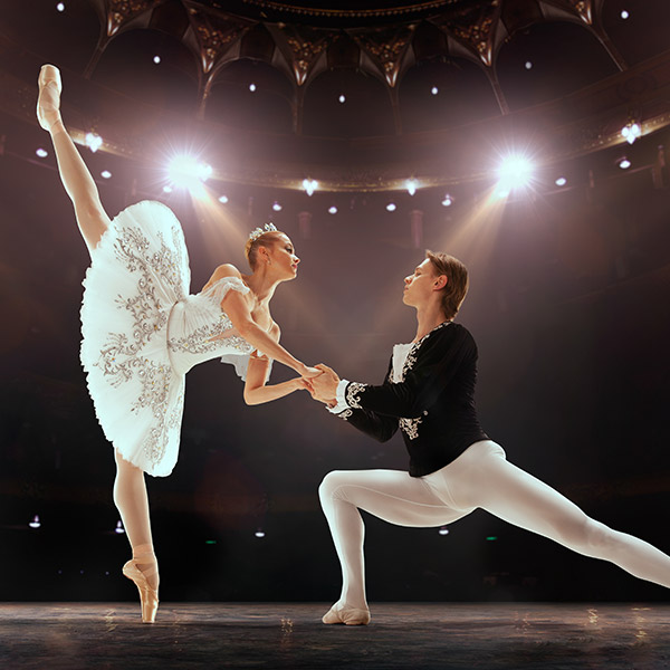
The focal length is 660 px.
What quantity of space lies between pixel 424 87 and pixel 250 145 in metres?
2.43

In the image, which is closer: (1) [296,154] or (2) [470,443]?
(2) [470,443]

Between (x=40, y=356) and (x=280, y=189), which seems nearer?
(x=40, y=356)

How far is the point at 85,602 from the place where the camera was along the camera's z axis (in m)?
5.91

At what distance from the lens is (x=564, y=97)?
8180mm

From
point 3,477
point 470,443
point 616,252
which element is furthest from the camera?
point 616,252

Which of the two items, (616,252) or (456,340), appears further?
(616,252)

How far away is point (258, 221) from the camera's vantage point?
903 centimetres

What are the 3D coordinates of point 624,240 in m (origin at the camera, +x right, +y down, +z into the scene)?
(3.59, -1.17, 8.13)

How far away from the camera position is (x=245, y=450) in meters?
7.90

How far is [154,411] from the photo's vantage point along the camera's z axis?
268cm

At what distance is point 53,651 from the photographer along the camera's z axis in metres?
1.74

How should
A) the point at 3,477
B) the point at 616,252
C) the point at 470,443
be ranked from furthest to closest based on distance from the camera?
1. the point at 616,252
2. the point at 3,477
3. the point at 470,443

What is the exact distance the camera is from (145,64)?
322 inches

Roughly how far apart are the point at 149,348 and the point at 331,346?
605 cm

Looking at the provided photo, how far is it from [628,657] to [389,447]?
21.1 ft

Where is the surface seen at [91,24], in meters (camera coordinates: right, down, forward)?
(-2.85, -3.63, 7.65)

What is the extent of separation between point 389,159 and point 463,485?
7218 millimetres

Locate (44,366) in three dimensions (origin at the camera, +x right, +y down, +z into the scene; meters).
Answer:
(-3.33, 0.36, 7.51)

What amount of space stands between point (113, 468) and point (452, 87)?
20.9ft

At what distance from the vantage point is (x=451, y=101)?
8.73m

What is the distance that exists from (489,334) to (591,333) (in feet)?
4.01

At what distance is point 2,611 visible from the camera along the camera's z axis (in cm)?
397
